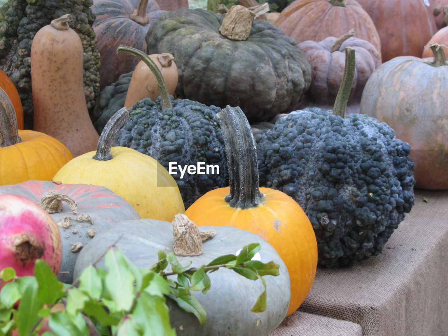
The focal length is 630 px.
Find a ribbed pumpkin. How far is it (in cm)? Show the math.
Pixel: (258, 208)
Edges: (219, 113), (308, 291)
Apparent size = √((308 - 219)² + (291 - 113)²) = 199 px
Real size ≈ 29.9 cm
Depth = focal length × real size / apparent size = 630 × 29.9 / 199 = 94.7 cm
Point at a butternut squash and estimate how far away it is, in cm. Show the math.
Pixel: (60, 88)
Edges: (51, 22), (74, 156)
Apparent size = √((74 - 51)² + (156 - 22)²) = 136 px
Real size ≈ 25.9 cm
Depth = focal length × real size / apparent size = 630 × 25.9 / 136 = 120.0 cm
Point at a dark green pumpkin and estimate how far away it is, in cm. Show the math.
Pixel: (232, 63)
Edges: (148, 31), (305, 90)
Apparent size = √((305 - 148)² + (90 - 31)²) = 168 px
Real size ≈ 35.5 cm
Depth = focal length × real size / apparent size = 630 × 35.5 / 168 = 133.1 cm
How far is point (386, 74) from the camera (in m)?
1.350
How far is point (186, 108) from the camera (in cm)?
114.3
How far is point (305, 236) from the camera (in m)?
0.947
